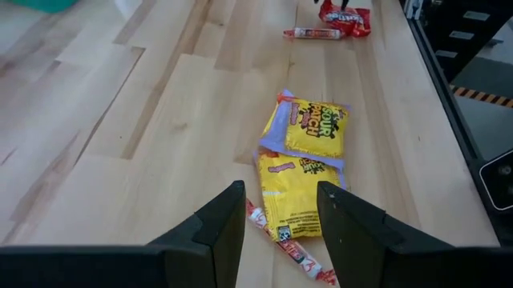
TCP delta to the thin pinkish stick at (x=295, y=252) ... Right by 0.02 m, down by 0.08 m and forward by 0.06 m
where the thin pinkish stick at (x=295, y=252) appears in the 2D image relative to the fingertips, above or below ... Below
